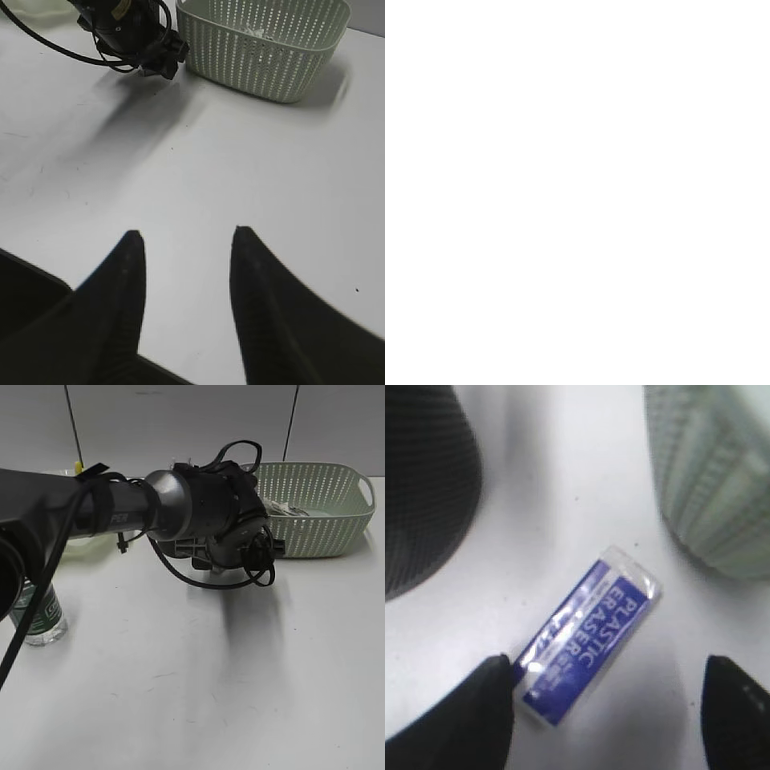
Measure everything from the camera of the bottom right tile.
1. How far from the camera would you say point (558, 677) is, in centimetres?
13.0 cm
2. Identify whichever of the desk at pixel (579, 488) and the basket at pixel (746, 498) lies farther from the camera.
The desk
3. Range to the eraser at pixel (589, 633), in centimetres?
13.2 cm
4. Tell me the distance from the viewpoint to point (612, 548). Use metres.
0.140 m
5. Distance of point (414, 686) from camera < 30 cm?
Yes
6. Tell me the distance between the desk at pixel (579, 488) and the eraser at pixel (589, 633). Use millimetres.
46 mm
